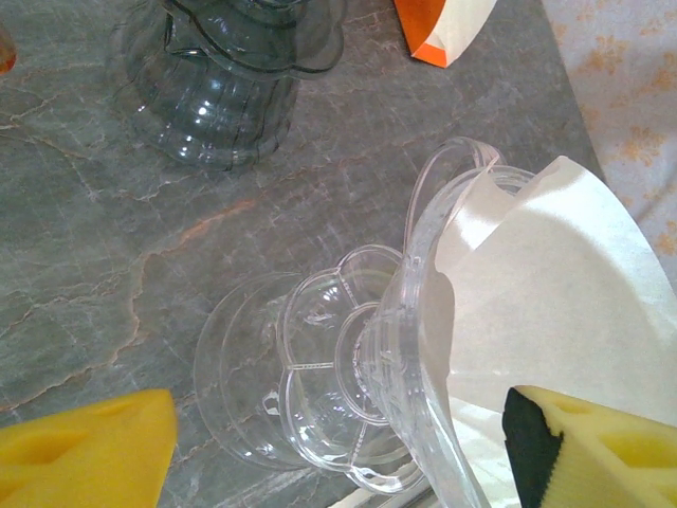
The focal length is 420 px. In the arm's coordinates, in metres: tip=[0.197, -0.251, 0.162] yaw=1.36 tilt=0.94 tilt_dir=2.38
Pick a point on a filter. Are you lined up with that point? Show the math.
Filter: pixel (550, 307)
Going straight down, the gripper lands at: (172, 398)
Error right in the image: about 0.088 m
Error up in the image: about 0.030 m
Image right, in the arm's axes = (cos(yaw), sin(yaw)) = (cos(1.36), sin(1.36)) = (0.209, 0.978)
Image up, in the arm's axes = (-sin(yaw), cos(yaw)) = (-0.978, 0.209)
Move = error right * image right + error up * image up = 0.088 * (0.209, 0.978) + 0.030 * (-0.978, 0.209) = (-0.011, 0.092) m
Goal = tip + move = (0.197, -0.251) + (-0.011, 0.092) = (0.186, -0.159) m
Length of the move = sqrt((-0.011)^2 + 0.092^2) = 0.093 m
Lined up (within 0.02 m)? 0.093 >= 0.02, so no
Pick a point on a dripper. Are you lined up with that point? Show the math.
Dripper: pixel (349, 370)
Going straight down, the gripper lands at: (172, 398)
Error right in the image: about 0.110 m
Error up in the image: about 0.015 m
Image right, in the arm's axes = (cos(yaw), sin(yaw)) = (cos(1.36), sin(1.36)) = (0.209, 0.978)
Image up, in the arm's axes = (-sin(yaw), cos(yaw)) = (-0.978, 0.209)
Move = error right * image right + error up * image up = 0.110 * (0.209, 0.978) + 0.015 * (-0.978, 0.209) = (0.008, 0.111) m
Goal = tip + move = (0.197, -0.251) + (0.008, 0.111) = (0.205, -0.140) m
Length of the move = sqrt(0.008^2 + 0.111^2) = 0.111 m
Lined up (within 0.02 m)? 0.111 >= 0.02, so no
